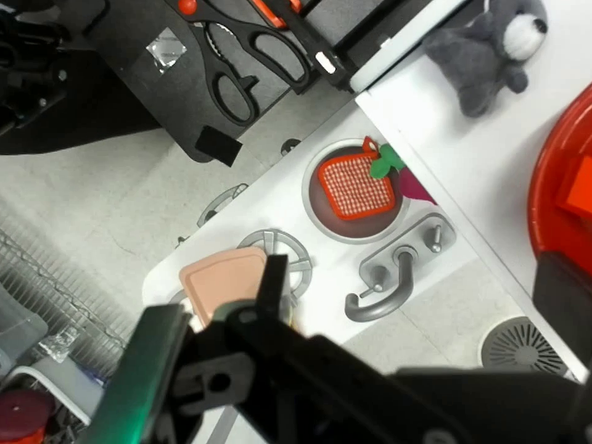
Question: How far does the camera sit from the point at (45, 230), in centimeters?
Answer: 136.5 centimeters

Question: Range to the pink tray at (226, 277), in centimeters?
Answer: 74.8 centimeters

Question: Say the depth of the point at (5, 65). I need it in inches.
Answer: 14.6 inches

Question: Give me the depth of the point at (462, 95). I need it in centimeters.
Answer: 23.6 centimeters

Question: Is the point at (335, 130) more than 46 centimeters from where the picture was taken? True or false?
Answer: True

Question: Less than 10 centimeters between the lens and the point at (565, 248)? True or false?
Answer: False

